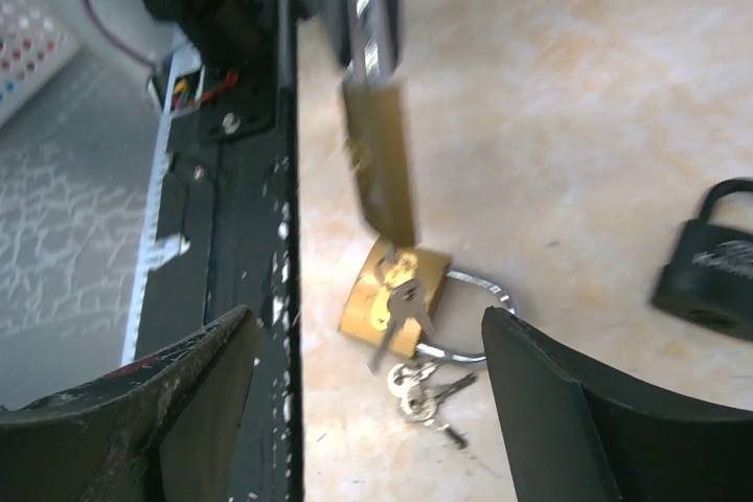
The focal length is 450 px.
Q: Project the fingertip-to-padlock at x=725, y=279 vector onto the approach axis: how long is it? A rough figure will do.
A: 5 centimetres.
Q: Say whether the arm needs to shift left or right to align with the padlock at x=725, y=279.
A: Right.
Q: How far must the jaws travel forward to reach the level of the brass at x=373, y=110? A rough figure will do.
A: 4 centimetres.
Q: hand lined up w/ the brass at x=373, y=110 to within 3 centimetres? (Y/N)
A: N.
